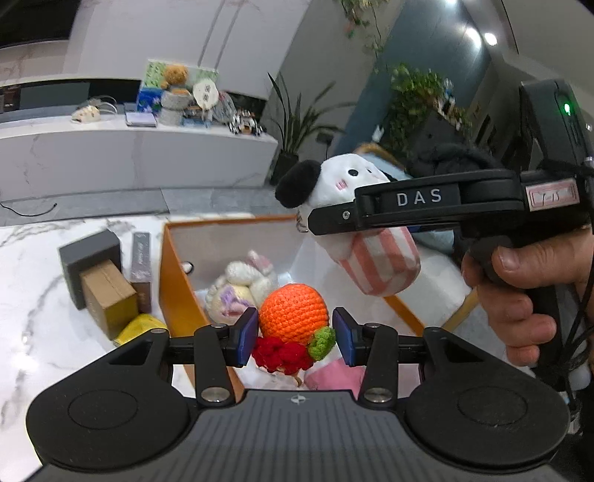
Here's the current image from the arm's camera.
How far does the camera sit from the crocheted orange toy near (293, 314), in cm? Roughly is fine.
12 cm.
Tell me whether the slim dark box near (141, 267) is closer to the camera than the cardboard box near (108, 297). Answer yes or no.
No.
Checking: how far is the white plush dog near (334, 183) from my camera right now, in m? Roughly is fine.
0.22 m.
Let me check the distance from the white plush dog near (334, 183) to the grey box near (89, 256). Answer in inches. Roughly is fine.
9 in.
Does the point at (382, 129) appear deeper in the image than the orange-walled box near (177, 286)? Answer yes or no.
Yes.
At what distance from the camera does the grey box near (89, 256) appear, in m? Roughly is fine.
0.21 m.
